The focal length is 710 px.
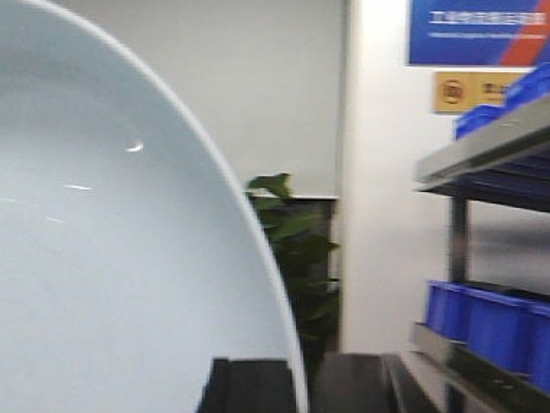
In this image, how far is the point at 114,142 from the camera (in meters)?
0.165

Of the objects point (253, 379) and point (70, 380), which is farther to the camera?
point (70, 380)

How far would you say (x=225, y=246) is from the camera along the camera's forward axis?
0.148m

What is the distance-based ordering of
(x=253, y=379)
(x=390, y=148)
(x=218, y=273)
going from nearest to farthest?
(x=253, y=379) → (x=218, y=273) → (x=390, y=148)

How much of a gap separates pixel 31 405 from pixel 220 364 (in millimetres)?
74

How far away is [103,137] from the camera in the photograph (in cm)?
16.6

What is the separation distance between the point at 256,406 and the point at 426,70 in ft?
9.452

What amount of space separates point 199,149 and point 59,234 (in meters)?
0.044

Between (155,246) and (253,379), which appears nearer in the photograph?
(253,379)

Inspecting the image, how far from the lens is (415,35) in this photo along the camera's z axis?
288.0cm

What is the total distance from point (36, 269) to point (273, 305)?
0.060 meters

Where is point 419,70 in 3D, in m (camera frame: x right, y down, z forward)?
(0.581, -0.550, 2.862)

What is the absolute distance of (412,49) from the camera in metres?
2.883

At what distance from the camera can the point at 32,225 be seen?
168 millimetres

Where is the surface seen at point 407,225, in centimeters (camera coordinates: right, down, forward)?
(52.6, 7.7, 281.1)

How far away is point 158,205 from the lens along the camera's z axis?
0.159 metres

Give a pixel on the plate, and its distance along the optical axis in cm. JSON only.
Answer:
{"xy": [26, 322], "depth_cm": 16.4}

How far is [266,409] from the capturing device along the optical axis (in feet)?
0.311
